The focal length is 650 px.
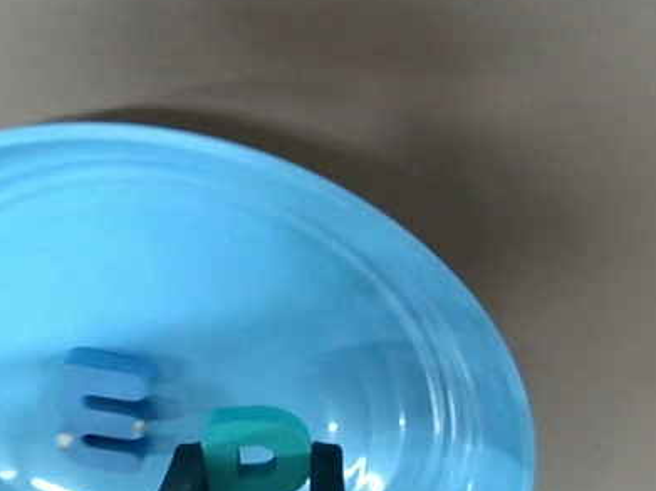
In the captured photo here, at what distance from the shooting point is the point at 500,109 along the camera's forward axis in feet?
0.49

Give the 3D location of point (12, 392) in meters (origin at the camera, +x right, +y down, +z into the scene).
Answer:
(-0.086, 0.040, 0.173)

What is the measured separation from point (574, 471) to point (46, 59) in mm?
185

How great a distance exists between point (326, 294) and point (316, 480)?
0.04m

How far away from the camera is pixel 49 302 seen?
160 millimetres

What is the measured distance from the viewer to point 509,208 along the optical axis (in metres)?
0.16

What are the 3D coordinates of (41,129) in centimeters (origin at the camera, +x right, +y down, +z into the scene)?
(-5.4, -2.2, 11.9)

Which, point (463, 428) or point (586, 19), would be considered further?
point (463, 428)

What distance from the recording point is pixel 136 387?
6.58 inches

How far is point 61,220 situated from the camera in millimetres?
147

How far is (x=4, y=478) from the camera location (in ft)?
0.61

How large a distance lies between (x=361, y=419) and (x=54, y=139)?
10.7 centimetres

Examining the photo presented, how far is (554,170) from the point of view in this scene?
0.16m

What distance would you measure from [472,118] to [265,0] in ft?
0.17

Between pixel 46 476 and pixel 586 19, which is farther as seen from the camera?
pixel 46 476

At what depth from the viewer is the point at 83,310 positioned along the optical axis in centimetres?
16.2

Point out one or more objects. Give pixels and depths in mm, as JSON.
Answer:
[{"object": "blue plate", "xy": [9, 248], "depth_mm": 151}]

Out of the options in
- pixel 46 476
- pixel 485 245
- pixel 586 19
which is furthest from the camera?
pixel 46 476
